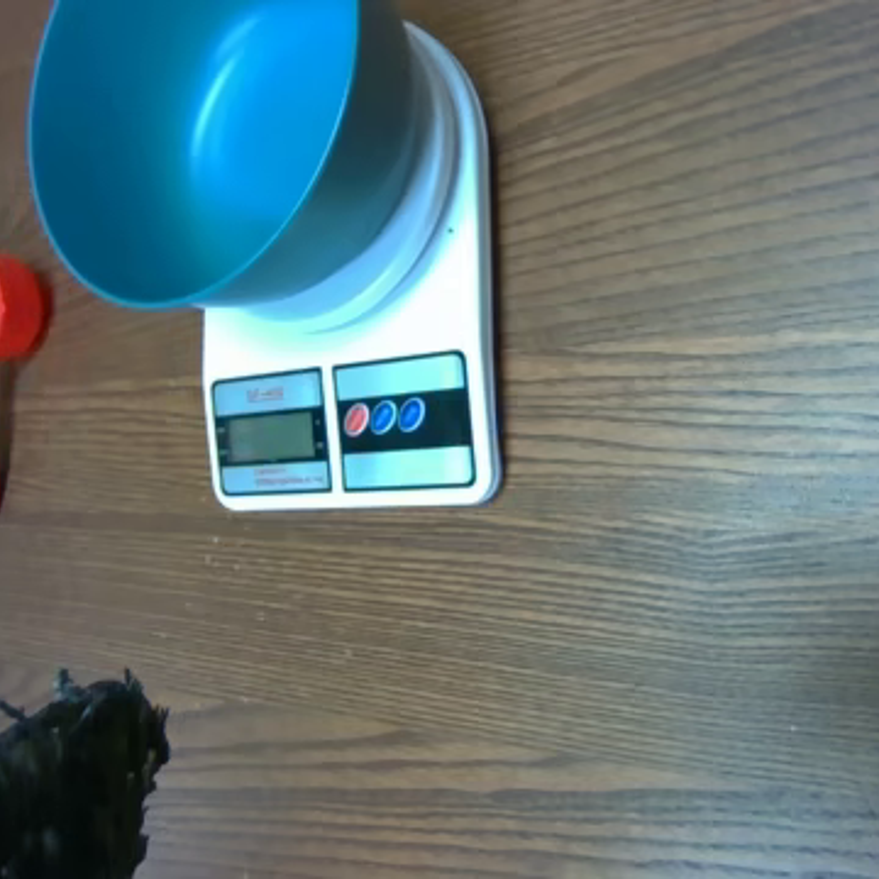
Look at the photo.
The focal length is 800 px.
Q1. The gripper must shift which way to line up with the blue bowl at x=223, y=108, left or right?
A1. left

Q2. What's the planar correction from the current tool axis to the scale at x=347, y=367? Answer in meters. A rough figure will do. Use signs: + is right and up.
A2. (-0.09, -0.04)

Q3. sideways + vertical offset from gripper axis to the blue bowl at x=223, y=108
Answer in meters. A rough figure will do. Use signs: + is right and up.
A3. (-0.15, 0.06)

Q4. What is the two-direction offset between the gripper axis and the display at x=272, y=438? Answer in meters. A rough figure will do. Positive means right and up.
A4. (-0.13, -0.08)

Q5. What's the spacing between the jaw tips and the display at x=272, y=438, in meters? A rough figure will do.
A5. 0.30

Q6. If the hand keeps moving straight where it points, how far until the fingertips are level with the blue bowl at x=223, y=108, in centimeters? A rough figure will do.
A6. 31

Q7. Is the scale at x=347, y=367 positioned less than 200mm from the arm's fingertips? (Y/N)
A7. N

